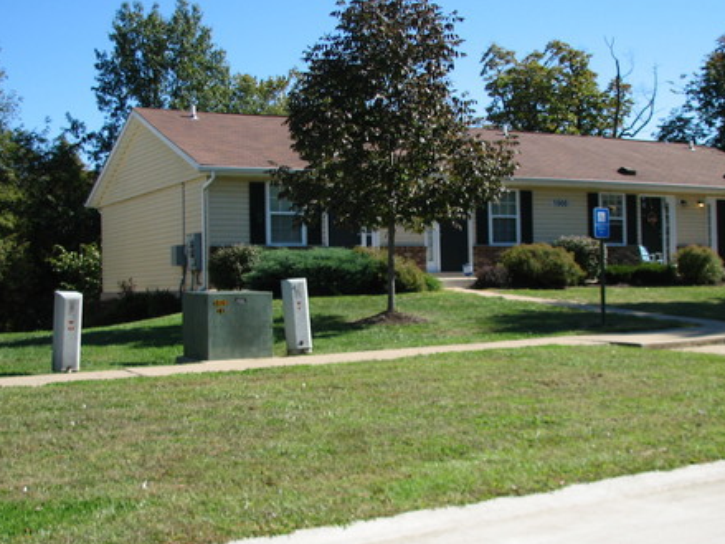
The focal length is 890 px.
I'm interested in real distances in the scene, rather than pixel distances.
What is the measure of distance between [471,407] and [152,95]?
40.8m

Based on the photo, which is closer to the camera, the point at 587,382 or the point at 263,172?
the point at 587,382

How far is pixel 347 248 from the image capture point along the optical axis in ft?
75.7

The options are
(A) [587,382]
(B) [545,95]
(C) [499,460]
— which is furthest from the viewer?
(B) [545,95]

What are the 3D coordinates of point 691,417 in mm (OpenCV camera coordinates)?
(3074, 1358, 8195)

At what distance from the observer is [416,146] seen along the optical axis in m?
16.0

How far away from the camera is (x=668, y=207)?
2983cm

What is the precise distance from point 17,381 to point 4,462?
4220 mm

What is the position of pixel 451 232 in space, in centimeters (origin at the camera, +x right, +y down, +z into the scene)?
(260, -116, 2594)

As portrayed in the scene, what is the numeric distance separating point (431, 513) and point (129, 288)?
23653mm

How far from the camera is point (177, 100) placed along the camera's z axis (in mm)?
46165

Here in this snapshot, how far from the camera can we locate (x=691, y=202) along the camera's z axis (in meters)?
30.1

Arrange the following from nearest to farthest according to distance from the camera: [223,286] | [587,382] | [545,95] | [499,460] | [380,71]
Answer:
[499,460] < [587,382] < [380,71] < [223,286] < [545,95]

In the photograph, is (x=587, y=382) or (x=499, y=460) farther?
(x=587, y=382)

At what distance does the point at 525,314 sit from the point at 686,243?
1401cm

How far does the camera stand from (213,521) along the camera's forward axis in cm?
513

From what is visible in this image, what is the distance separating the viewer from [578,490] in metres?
5.95

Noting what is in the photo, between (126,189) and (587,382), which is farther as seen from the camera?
(126,189)

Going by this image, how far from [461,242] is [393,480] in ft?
66.9

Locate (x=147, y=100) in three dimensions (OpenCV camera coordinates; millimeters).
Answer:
(-10957, -8762, 46082)

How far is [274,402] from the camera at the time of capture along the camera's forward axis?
344 inches

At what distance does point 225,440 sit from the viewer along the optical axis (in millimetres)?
7237

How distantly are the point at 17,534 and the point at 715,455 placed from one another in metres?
5.05
